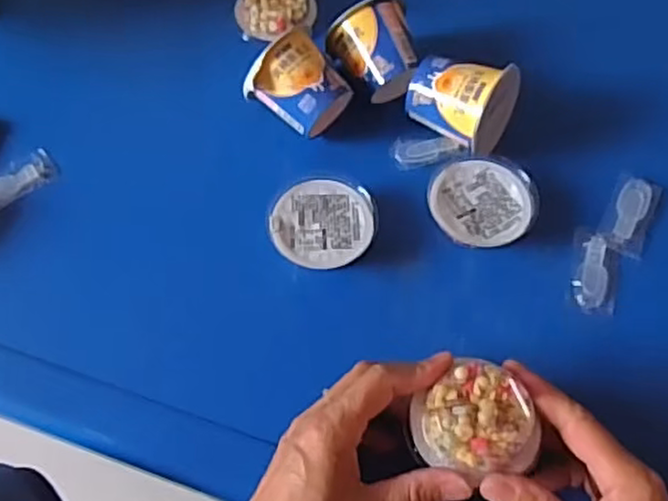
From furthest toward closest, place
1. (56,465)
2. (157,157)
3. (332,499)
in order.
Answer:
(56,465), (157,157), (332,499)

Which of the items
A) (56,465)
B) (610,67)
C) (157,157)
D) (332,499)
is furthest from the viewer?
(56,465)

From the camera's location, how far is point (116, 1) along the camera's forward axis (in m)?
0.58

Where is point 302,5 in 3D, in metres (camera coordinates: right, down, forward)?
(-0.027, -0.203, 0.564)

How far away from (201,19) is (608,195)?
14.01 inches

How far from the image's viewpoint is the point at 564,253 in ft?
1.61

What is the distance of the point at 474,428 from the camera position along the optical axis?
35.9 centimetres

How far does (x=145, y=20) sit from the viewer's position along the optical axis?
57.1 cm

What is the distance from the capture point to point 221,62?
0.56 m

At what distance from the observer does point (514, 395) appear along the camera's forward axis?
0.37 m

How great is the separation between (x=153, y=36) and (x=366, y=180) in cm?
22.5

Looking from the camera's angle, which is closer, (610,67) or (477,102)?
(477,102)

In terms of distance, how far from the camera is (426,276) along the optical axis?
0.48 meters

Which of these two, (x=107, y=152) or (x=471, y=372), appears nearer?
(x=471, y=372)

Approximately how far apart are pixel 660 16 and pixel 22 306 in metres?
0.58

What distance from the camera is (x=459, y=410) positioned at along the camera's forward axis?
0.36m

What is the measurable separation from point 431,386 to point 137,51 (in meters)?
0.37

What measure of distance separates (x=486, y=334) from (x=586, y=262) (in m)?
0.09

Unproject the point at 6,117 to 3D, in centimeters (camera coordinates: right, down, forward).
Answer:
(-25.9, -10.5, 52.6)

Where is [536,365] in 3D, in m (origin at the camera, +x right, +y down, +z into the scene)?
(0.135, 0.077, 0.465)

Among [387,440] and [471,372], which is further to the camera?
[387,440]

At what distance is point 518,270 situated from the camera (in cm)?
48.7

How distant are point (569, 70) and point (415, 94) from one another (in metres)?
0.20
